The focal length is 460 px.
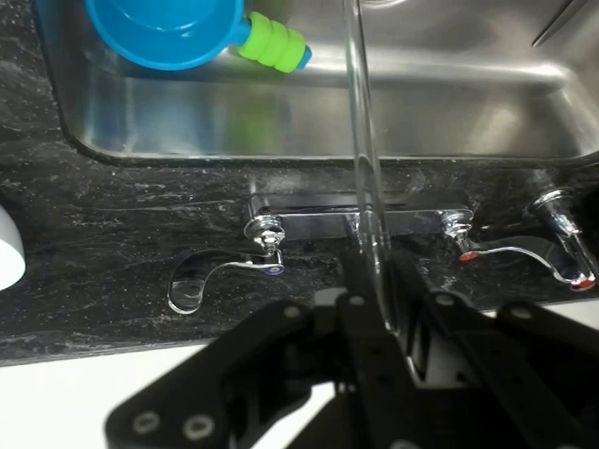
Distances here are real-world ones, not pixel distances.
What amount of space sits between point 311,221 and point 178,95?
0.169 metres

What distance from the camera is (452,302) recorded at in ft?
0.421

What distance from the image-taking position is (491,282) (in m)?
0.539

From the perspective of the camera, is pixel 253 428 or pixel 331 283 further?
pixel 331 283

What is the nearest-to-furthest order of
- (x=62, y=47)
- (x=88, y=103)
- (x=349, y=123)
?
1. (x=62, y=47)
2. (x=88, y=103)
3. (x=349, y=123)

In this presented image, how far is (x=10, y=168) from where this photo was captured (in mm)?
330

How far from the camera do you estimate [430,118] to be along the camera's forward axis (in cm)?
48.5

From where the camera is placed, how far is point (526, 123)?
51.8 centimetres

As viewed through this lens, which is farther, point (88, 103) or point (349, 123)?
point (349, 123)

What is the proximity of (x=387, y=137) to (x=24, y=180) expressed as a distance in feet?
1.047

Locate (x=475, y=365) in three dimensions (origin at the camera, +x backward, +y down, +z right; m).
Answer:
(-0.094, 0.029, 0.036)

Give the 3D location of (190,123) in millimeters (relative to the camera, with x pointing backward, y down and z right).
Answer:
(-401, -88, -95)

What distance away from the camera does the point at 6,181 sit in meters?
0.340

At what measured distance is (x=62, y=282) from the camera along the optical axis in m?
0.429

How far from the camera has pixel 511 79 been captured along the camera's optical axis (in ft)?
1.748

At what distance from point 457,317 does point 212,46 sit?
348 mm

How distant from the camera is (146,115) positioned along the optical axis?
394mm

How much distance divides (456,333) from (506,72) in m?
0.508

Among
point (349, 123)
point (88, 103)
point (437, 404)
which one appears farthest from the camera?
point (349, 123)

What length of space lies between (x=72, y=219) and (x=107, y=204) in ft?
0.123

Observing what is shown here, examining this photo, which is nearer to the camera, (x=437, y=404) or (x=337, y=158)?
(x=437, y=404)

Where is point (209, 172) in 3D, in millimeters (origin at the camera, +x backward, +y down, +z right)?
(-383, -44, -75)

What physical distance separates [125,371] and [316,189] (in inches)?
11.43
